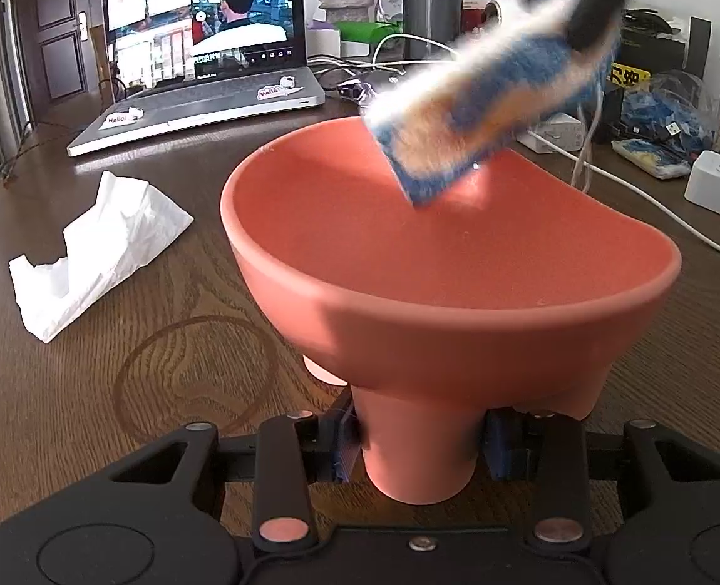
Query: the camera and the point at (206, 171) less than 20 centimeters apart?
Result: no
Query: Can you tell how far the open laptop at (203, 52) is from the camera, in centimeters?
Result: 62.8 centimeters
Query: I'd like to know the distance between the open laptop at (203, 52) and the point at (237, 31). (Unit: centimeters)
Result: 6.2 centimeters
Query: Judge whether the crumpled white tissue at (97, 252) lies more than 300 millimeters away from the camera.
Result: no
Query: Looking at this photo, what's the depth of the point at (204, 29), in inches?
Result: 23.9 inches
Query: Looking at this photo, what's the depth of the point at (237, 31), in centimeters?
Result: 61.8 centimeters
